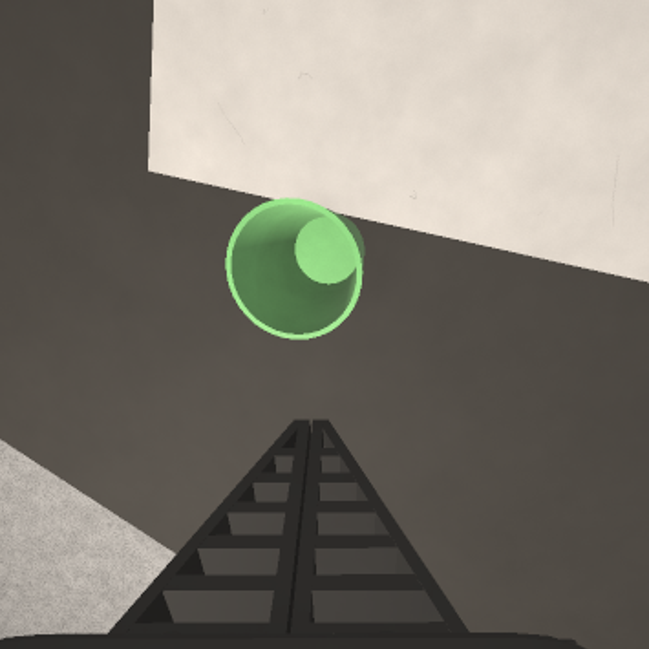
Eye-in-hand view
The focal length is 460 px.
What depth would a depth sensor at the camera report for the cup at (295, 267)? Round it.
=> 34 centimetres.
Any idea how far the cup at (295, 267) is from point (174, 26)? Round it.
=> 17 centimetres.
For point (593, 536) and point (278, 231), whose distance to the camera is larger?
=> Point (593, 536).
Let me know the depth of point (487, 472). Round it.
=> 36 centimetres.
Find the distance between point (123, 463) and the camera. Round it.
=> 44 centimetres.
